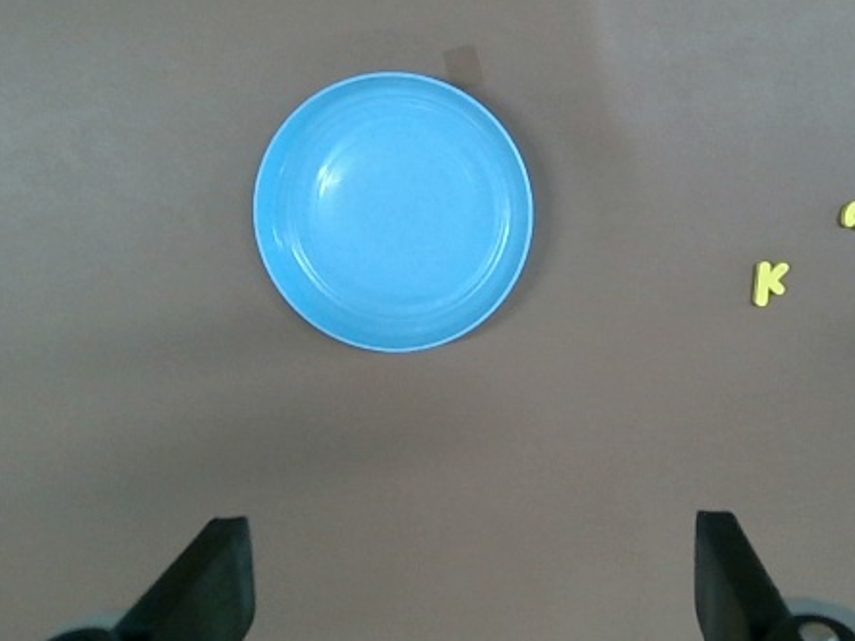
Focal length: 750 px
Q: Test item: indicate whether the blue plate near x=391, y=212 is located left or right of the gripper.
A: From what I can see, left.
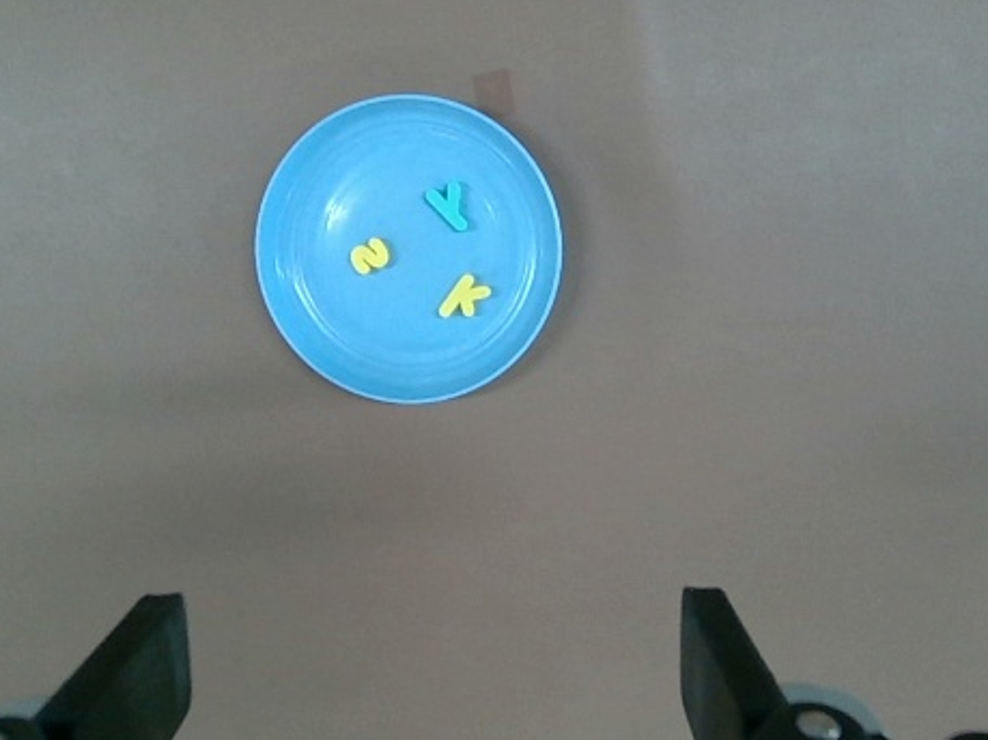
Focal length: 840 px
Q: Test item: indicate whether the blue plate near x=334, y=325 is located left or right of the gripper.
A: From what I can see, left.
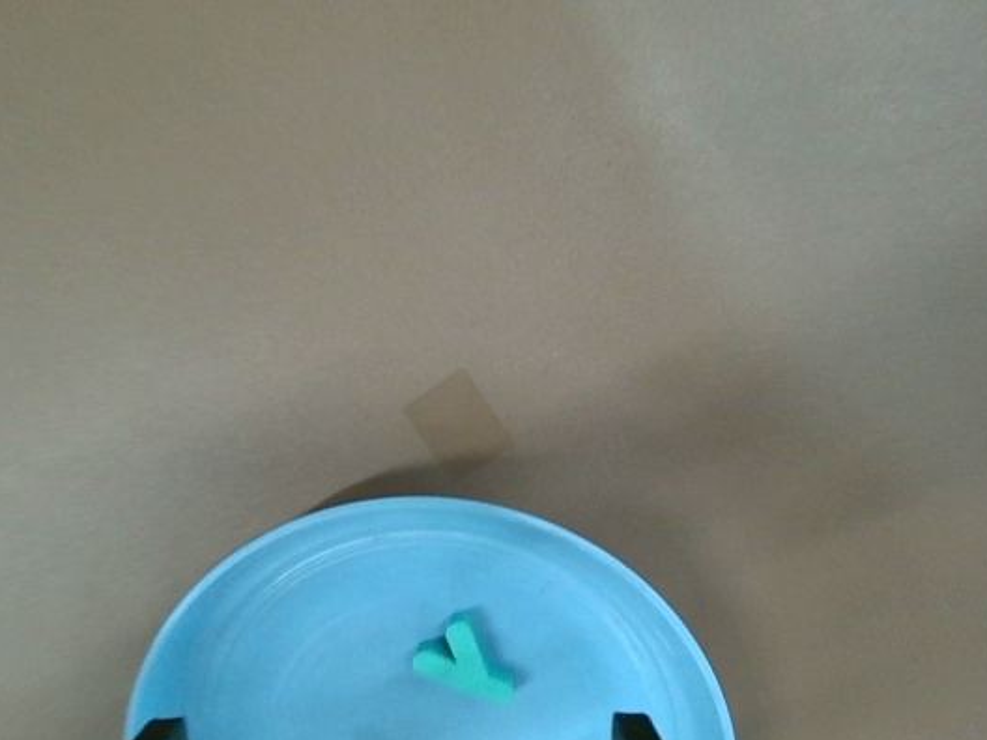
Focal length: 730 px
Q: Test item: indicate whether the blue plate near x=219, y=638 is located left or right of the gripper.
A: From what I can see, left.
